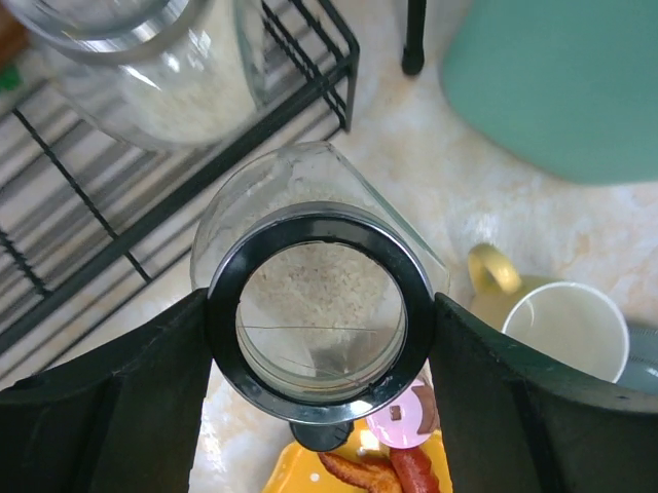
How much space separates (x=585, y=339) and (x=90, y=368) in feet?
1.054

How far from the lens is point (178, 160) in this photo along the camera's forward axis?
378mm

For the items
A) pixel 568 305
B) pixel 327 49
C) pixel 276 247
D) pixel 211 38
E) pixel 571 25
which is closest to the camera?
pixel 276 247

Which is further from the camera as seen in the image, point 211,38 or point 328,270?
point 211,38

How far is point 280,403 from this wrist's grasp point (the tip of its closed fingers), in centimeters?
3.4

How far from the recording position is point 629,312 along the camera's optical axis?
1.246ft

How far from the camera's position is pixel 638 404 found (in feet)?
0.206

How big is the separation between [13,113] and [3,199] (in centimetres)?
7.6

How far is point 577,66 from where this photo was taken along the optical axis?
20.3cm

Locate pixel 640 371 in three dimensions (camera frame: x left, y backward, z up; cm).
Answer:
(-25.8, -37.1, -10.4)

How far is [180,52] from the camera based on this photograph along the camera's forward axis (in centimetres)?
15.0

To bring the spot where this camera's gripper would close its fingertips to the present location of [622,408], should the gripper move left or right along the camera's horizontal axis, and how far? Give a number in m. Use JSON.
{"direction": "right", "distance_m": 0.041}

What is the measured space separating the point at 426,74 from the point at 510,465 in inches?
13.83

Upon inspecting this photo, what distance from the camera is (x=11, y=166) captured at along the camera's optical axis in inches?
14.90

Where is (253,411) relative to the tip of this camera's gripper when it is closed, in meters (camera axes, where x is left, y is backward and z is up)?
(0.063, -0.238, -0.125)

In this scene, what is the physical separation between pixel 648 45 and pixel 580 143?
117mm

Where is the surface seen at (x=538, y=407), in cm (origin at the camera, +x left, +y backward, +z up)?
(-3.4, -7.2, -2.6)

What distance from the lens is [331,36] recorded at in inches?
14.81

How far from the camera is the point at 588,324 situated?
0.305 meters

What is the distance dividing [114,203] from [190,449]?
31.4 cm

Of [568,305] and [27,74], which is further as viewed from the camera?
[27,74]

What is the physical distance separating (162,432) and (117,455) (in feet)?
0.070

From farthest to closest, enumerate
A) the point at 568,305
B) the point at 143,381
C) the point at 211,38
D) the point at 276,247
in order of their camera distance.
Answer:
the point at 568,305, the point at 211,38, the point at 276,247, the point at 143,381

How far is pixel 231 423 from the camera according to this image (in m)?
0.388

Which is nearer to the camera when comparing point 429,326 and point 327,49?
point 429,326

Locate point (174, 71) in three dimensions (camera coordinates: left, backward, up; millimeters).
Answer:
(55, -155, 62)

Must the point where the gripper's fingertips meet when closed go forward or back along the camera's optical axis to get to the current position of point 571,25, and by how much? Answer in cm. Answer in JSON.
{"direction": "forward", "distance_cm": 3.5}
